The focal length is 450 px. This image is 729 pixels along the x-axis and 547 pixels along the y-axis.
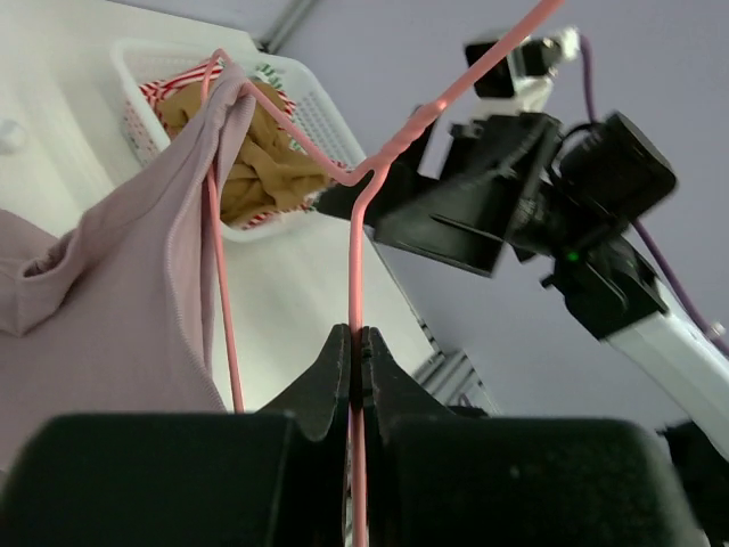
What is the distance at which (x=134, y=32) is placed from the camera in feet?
2.13

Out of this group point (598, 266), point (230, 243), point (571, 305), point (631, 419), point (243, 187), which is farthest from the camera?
point (631, 419)

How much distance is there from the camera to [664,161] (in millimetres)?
297

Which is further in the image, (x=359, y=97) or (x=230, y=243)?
(x=359, y=97)

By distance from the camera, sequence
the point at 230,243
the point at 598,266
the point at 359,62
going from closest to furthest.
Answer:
the point at 598,266 < the point at 230,243 < the point at 359,62

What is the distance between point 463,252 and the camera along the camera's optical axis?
268 mm

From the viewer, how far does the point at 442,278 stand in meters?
0.87

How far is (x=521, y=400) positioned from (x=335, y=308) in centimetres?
42.8

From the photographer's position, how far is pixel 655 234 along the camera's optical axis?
26.02 inches

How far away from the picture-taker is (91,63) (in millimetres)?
572

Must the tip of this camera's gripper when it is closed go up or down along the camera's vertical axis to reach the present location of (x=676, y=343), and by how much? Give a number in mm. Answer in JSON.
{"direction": "down", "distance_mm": 34}

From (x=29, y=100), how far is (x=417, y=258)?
0.64m

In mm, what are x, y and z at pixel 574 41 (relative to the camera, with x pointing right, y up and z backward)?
(142, 161, -300)

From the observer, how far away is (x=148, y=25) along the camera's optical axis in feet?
2.22

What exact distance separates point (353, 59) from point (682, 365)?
2.433 ft

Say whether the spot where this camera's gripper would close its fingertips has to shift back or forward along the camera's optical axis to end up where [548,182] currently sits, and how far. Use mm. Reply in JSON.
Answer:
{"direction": "forward", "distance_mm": 169}

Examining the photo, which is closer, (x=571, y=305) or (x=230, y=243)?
(x=571, y=305)

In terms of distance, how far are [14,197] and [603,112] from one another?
0.75 m

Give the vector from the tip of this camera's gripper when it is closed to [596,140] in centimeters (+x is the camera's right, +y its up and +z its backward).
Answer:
(15.8, 11.2, -14.9)

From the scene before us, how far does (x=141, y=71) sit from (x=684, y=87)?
700 millimetres

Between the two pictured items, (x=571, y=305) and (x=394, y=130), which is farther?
(x=394, y=130)

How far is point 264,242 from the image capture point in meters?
0.65

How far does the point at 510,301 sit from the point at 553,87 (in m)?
0.36

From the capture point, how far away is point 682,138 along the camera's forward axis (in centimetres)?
61.2

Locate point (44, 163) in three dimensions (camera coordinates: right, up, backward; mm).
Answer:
(-346, 123, -472)

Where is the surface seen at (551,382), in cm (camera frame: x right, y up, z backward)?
(34.0, -19.2, -81.0)

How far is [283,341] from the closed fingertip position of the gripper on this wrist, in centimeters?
46.0
